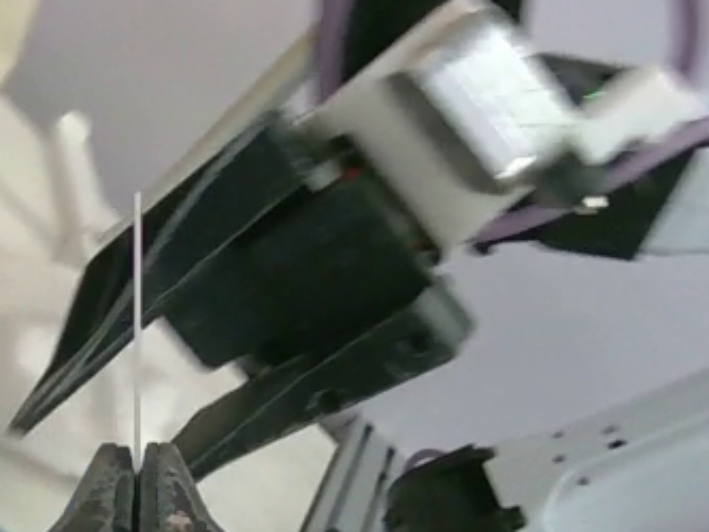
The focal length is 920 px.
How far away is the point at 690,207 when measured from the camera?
0.389 metres

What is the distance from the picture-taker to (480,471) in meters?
0.531

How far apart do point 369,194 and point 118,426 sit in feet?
0.908

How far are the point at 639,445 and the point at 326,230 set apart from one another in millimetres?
293

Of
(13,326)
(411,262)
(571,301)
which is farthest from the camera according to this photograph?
(571,301)

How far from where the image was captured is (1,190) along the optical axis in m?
0.648

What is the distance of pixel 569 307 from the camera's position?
81.4cm

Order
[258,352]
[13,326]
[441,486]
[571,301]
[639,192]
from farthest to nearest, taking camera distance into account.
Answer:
1. [571,301]
2. [441,486]
3. [13,326]
4. [639,192]
5. [258,352]

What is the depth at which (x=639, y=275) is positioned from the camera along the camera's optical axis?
79.8 centimetres

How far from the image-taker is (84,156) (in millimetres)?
746

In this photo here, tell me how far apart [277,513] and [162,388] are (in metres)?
0.147

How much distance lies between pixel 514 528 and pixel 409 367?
25.2 cm

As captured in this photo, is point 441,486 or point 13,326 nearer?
point 13,326

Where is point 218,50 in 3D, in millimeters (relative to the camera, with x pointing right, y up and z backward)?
(-118, 184, -799)

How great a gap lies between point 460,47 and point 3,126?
0.570 metres

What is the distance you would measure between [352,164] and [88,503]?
18.5cm

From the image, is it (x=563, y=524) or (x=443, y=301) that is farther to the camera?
(x=563, y=524)

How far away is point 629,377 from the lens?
0.823m

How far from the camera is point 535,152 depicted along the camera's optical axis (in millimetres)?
248

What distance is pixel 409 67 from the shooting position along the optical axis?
0.841 ft

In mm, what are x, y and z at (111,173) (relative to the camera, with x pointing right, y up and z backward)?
(-225, 87, -839)

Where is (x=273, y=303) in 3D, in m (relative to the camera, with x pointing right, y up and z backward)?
(-0.027, -0.012, -0.298)

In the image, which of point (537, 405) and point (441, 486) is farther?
point (537, 405)
